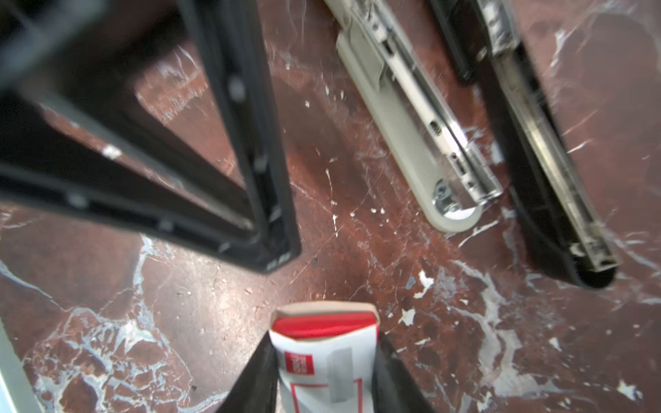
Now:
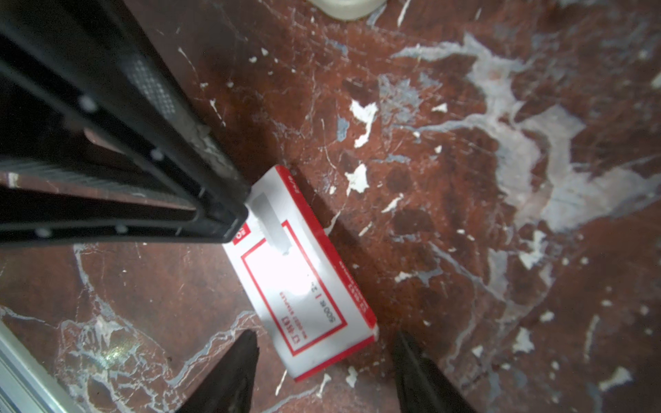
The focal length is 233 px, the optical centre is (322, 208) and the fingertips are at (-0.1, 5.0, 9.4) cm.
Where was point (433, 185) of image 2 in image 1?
[447, 342]
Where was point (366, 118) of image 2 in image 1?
[425, 284]
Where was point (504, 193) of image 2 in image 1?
[480, 363]
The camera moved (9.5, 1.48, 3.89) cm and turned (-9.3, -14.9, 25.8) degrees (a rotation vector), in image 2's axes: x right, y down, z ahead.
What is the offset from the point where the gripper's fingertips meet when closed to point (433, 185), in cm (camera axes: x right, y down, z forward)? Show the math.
Match in image 1: (447, 342)
Lens distortion: small
With the camera's turn undone = (447, 342) rotated by (9.3, 14.9, -25.8) degrees = (576, 230)
Parallax in x = 576 - 433 = 143 px
Pixels from centre = 576 - 322 = 254 px
Depth = (focal length * move right - pixels from centre * move ahead) / parallax = (233 * 9.5 - 254 * 3.89) / 143 = (2213.5 - 988.06) / 143 = 1225.44 / 143 = 8.6 cm
Right of the camera = (x - centre x) * depth / focal length = (433 - 322) * 8.6 / 233 = 4.1 cm
Down from the camera = (y - centre y) * depth / focal length = (185 - 208) * 8.6 / 233 = -0.8 cm
Offset = (right, down, depth) - fingertips = (4.1, -0.8, 8.6) - (-0.1, 5.0, 9.4) = (4.2, -5.8, -0.8) cm
Between the fingers? no
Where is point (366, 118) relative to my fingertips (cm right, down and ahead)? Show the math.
Match in image 1: (425, 284)
Lens distortion: small
With the camera's turn undone = (425, 284) rotated by (9.3, 14.9, -25.8) degrees = (523, 180)
Parallax in x = 523 - 366 = 157 px
Pixels from centre = 523 - 322 = 201 px
Depth = (focal length * move right - pixels from centre * move ahead) / parallax = (233 * 9.5 - 201 * 3.89) / 157 = (2213.5 - 781.89) / 157 = 1431.61 / 157 = 9.1 cm
Right of the camera ≈ 1.7 cm
Down from the camera ≈ -3.3 cm
Offset = (right, down, depth) - fingertips = (1.7, -3.3, 9.1) - (-0.1, 5.0, 9.4) = (1.8, -8.3, -0.3) cm
Between the fingers? no
